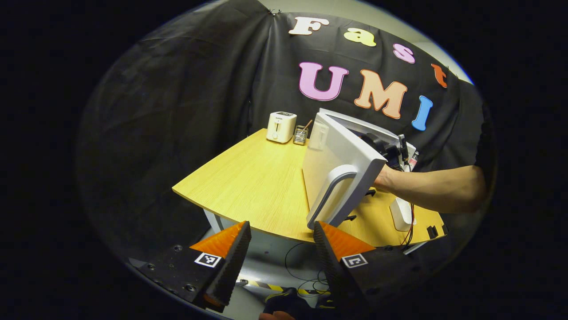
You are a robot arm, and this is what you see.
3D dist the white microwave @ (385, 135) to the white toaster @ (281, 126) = 47.8 centimetres.
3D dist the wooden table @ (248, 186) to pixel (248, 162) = 14.8 centimetres.
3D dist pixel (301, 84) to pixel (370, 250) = 95.6 centimetres.
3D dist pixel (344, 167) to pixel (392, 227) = 34.9 centimetres.
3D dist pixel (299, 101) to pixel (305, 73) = 22.6 centimetres.
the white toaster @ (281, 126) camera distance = 67.9 centimetres.
